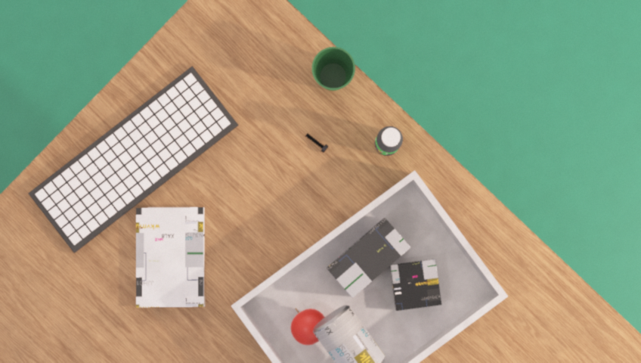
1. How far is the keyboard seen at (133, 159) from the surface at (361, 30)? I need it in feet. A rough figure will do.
Around 3 ft, point to point.
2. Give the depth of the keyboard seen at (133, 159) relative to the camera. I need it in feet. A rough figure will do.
Estimated at 7 ft.
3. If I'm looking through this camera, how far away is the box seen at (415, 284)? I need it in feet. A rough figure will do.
7 ft.
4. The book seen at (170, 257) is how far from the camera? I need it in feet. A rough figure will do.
Roughly 7 ft.
